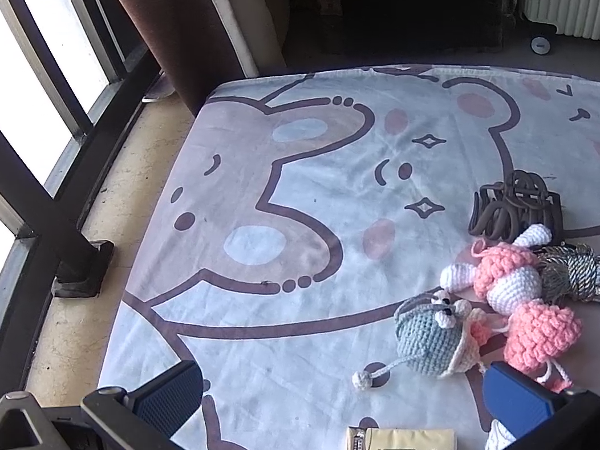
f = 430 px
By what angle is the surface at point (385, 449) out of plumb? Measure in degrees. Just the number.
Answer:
87
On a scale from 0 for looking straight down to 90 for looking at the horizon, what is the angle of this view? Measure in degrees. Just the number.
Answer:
40
